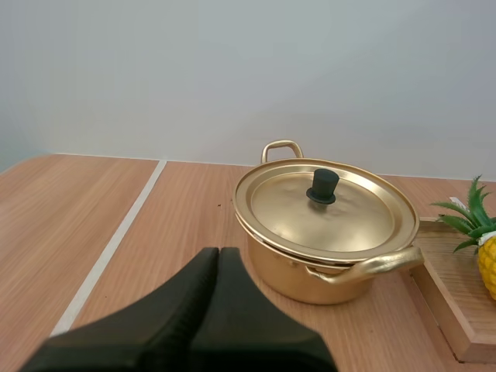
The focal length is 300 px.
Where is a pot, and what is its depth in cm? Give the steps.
Location: (329, 226)
Edge pixels: (233, 196), (409, 267)
Apparent span = √((409 − 233)² + (267 − 196)²) = 190 px
Real span ≈ 15.9 cm
Distance = focal length × real span / apparent span = 300 × 15.9 / 190 = 25.1 cm
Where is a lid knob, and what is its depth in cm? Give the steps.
Location: (321, 193)
Edge pixels: (318, 202), (330, 170)
Apparent span = √((330 − 318)² + (202 − 170)²) = 34 px
Real span ≈ 3.1 cm
Distance = focal length × real span / apparent span = 300 × 3.1 / 34 = 27.4 cm
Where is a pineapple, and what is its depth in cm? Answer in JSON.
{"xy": [476, 225], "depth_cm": 30.4}
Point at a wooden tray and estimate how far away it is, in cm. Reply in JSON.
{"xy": [448, 280], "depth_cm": 29.3}
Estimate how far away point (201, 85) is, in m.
0.433
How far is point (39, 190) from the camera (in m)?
0.407
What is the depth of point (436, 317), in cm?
26.2
